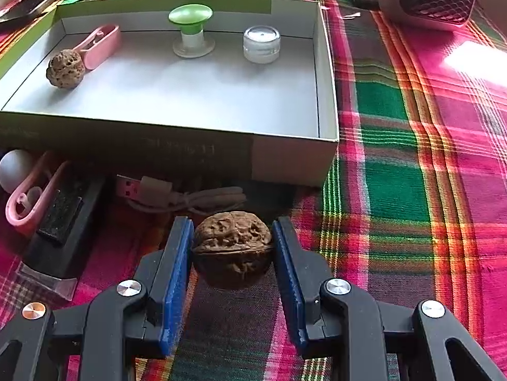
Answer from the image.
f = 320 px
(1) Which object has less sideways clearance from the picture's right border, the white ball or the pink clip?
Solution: the pink clip
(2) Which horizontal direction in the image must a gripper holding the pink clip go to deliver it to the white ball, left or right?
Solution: left
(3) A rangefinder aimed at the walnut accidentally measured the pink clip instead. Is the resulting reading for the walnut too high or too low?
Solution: too high
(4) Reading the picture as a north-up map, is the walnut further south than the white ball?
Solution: yes
